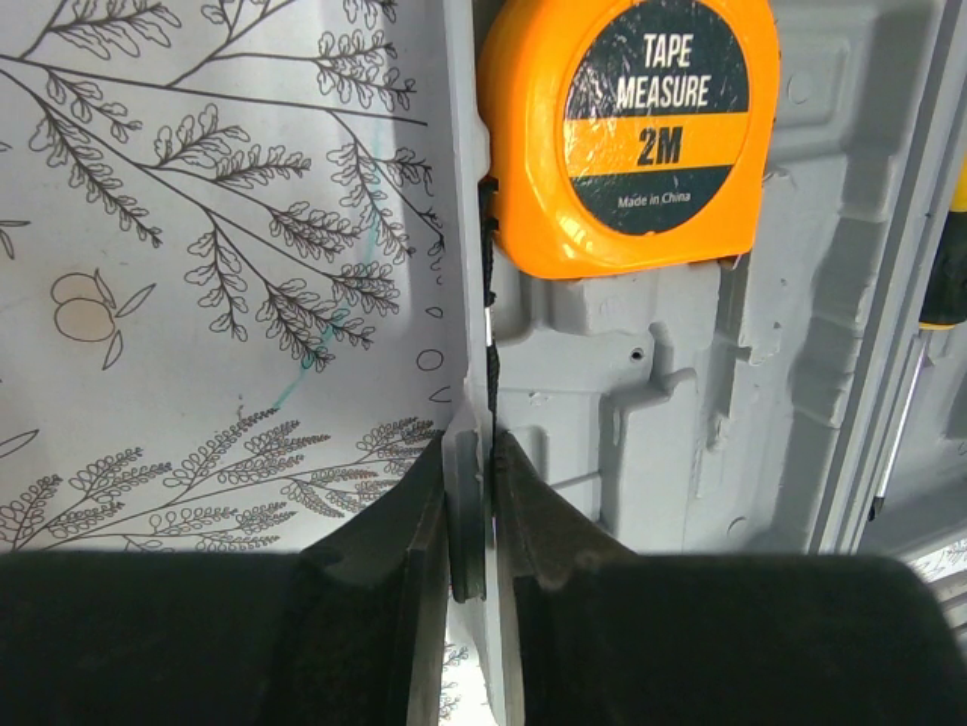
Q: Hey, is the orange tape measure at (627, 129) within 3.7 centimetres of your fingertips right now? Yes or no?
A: No
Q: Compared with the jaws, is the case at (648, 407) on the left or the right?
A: Right
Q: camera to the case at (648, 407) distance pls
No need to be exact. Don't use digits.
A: Fifteen centimetres
